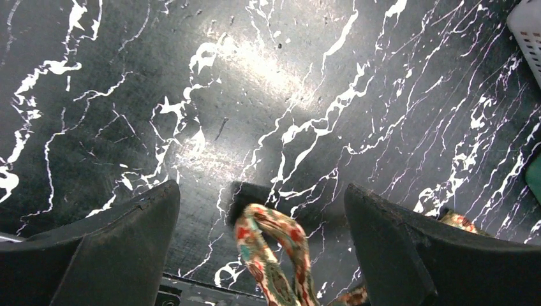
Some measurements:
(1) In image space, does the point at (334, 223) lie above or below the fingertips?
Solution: In the image, the point at (334, 223) is below the fingertips.
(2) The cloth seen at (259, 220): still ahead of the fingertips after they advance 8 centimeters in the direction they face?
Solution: No
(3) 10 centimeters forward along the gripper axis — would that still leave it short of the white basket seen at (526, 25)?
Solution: Yes
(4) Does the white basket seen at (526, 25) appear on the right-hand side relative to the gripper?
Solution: Yes
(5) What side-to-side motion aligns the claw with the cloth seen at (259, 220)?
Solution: For the fingers to line up with the cloth seen at (259, 220), the hand should shift 0.3 centimeters to the left.
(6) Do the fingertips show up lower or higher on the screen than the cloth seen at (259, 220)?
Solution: In the shot, the fingertips appear higher than the cloth seen at (259, 220).
